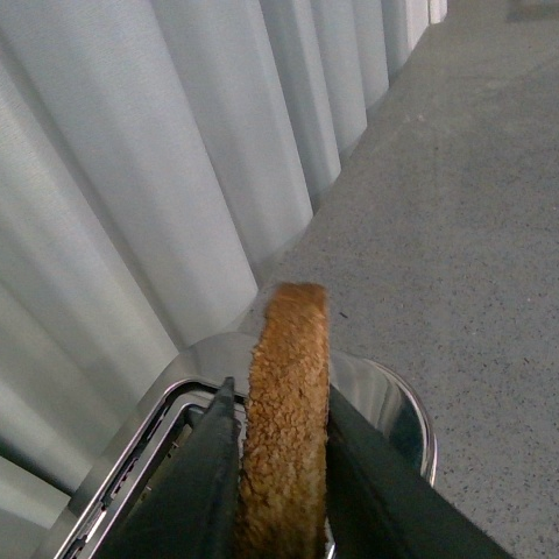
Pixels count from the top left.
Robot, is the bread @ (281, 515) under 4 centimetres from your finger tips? yes
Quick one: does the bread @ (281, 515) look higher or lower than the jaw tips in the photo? lower
